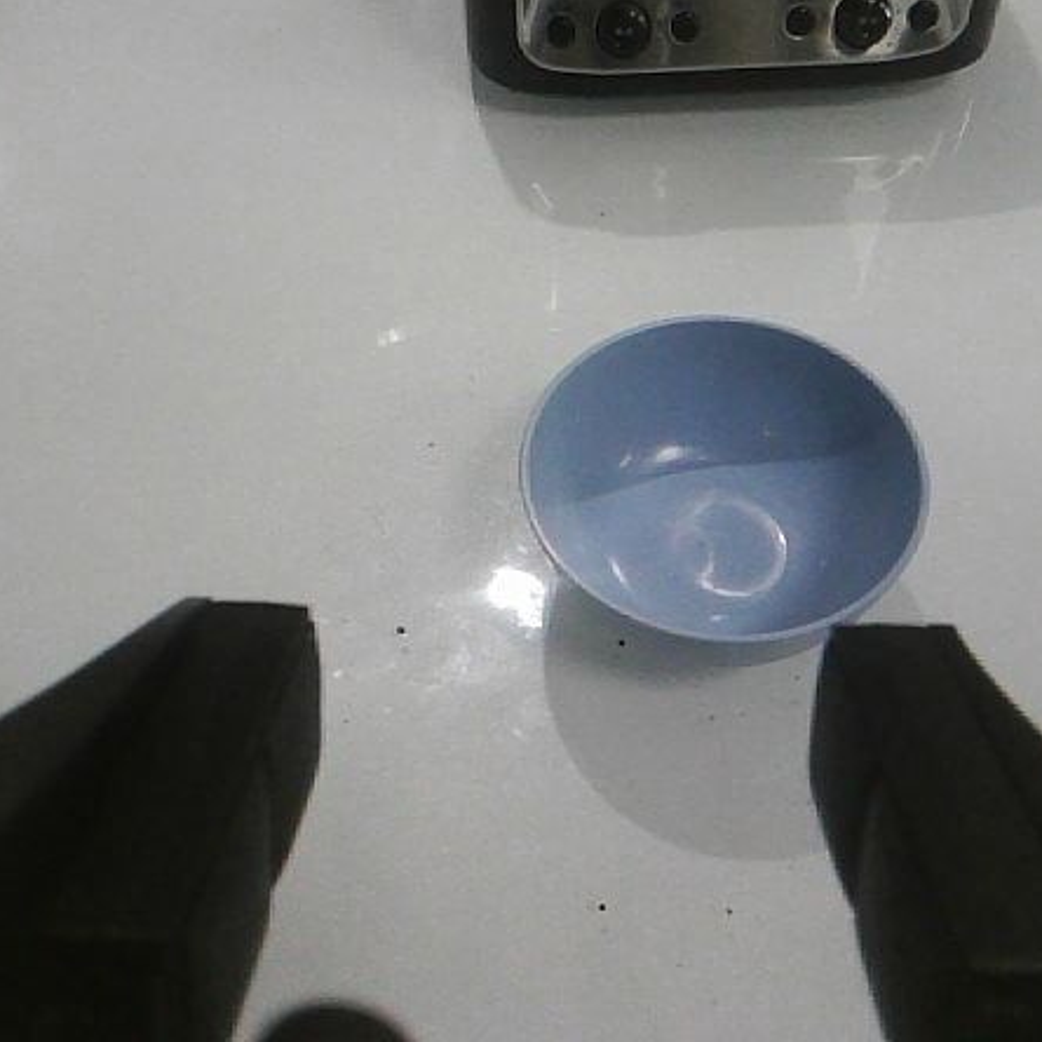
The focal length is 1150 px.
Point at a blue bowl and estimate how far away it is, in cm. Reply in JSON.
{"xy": [726, 479], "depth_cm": 43.7}
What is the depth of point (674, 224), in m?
0.536
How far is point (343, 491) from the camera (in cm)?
44.4
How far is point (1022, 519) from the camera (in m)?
0.430
